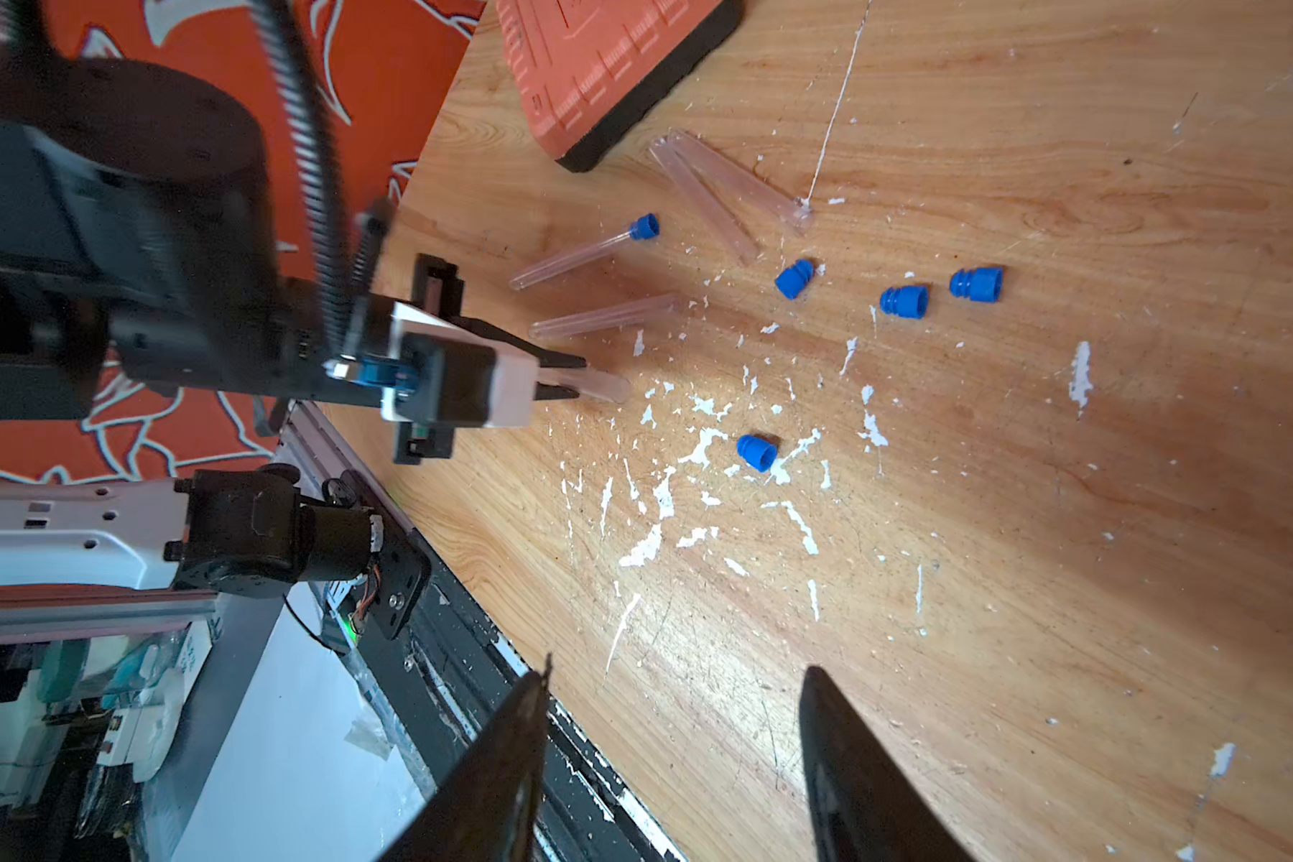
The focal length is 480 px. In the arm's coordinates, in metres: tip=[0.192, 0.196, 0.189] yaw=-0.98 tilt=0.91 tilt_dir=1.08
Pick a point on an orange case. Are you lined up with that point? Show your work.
Orange case: at (613, 67)
Spot straight below the gripper: (863, 632)
Error right in the image ≈ -0.131 m
Error up in the image ≈ 0.373 m
Image right, in the arm's axes = (cos(yaw), sin(yaw)) = (cos(-0.98), sin(-0.98)) = (0.557, -0.830)
Image up, in the arm's axes = (-sin(yaw), cos(yaw)) = (0.830, 0.557)
Move = error right × image right + error up × image up = -0.131 × (0.557, -0.830) + 0.373 × (0.830, 0.557) = (0.237, 0.316) m
New position = tip + move = (0.192, 0.196) + (0.237, 0.316) = (0.429, 0.512) m
Distance to move = √(0.237² + 0.316²) = 0.395 m
Lined up (within 0.02 m)? 0.395 ≥ 0.02, so no
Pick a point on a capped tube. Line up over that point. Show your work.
Capped tube: at (574, 258)
Spot straight below the gripper: (863, 632)
Error right in the image ≈ -0.209 m
Error up in the image ≈ 0.272 m
Image right, in the arm's axes = (cos(yaw), sin(yaw)) = (cos(-0.98), sin(-0.98)) = (0.557, -0.830)
Image up, in the arm's axes = (-sin(yaw), cos(yaw)) = (0.830, 0.557)
Move = error right × image right + error up × image up = -0.209 × (0.557, -0.830) + 0.272 × (0.830, 0.557) = (0.109, 0.325) m
New position = tip + move = (0.192, 0.196) + (0.109, 0.325) = (0.301, 0.521) m
Distance to move = √(0.109² + 0.325²) = 0.343 m
Already lined up (within 0.02 m)? 0.343 ≥ 0.02, so no
